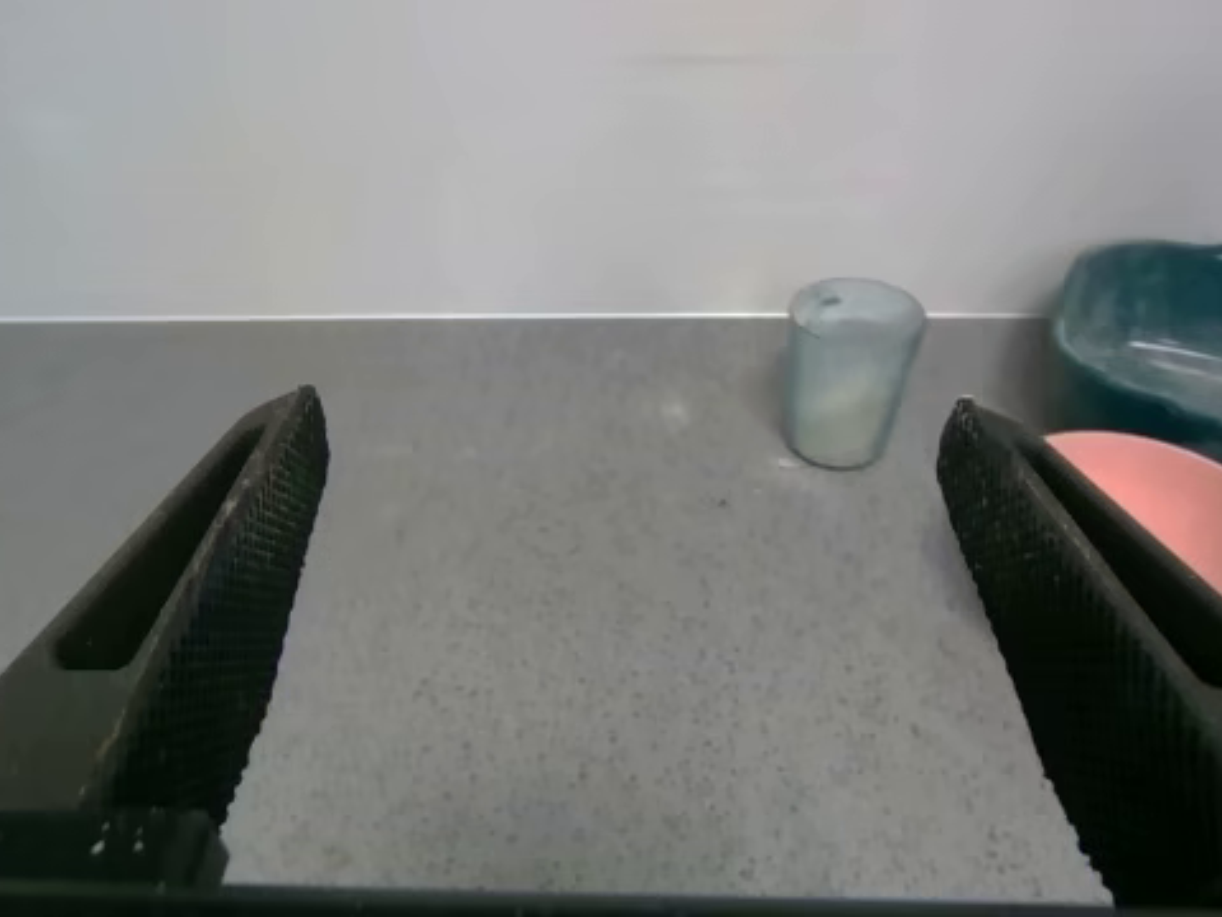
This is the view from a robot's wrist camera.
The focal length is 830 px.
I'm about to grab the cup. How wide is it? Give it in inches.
2.9
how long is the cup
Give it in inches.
5.2
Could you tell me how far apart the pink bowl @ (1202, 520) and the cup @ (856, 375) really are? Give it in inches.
7.8
